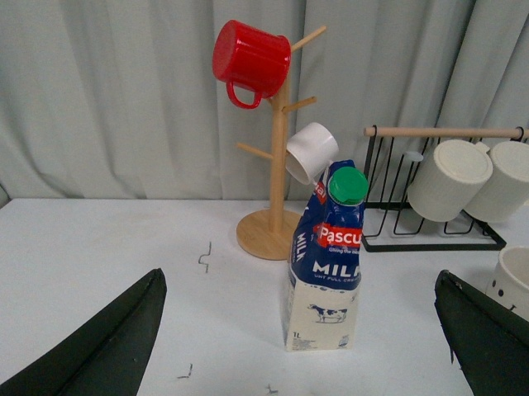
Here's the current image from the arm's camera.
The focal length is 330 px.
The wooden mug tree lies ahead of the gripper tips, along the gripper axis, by 35.6 cm.
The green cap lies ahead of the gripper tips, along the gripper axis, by 15.9 cm.
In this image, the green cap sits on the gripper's right.
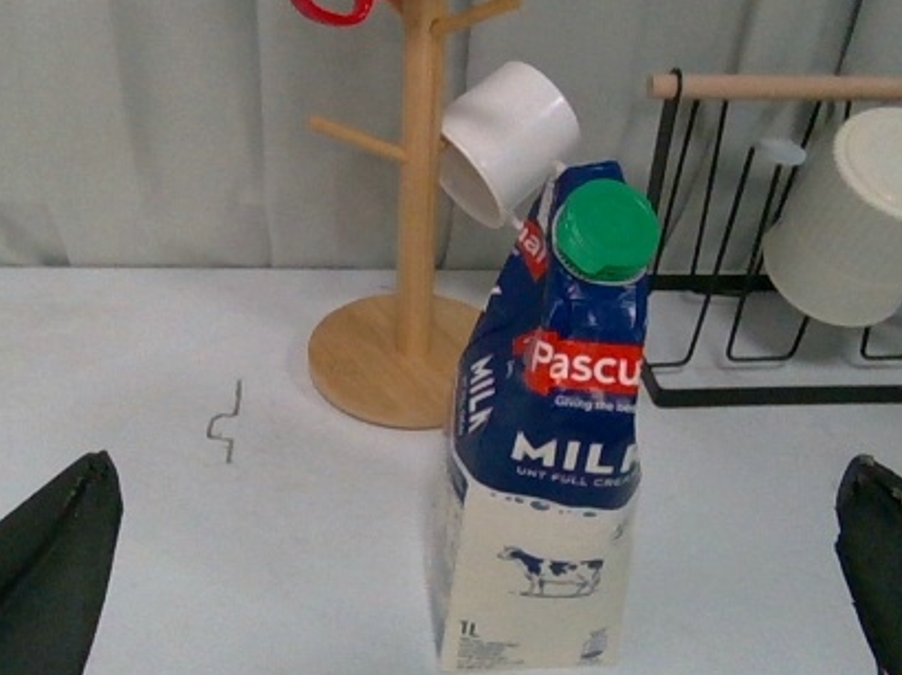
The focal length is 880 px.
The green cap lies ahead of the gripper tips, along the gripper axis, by 16.0 cm.
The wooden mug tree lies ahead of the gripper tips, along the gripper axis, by 35.6 cm.
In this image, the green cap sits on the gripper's right.
